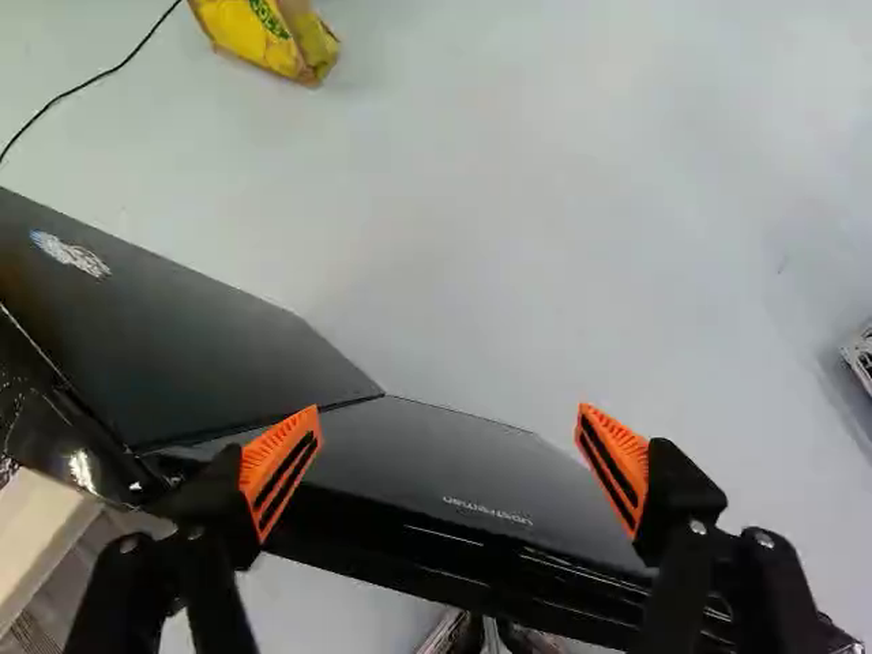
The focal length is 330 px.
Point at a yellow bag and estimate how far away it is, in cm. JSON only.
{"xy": [269, 33], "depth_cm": 98.6}
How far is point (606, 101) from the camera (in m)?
1.112
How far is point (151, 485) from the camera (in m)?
0.192
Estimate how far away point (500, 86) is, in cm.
112.4
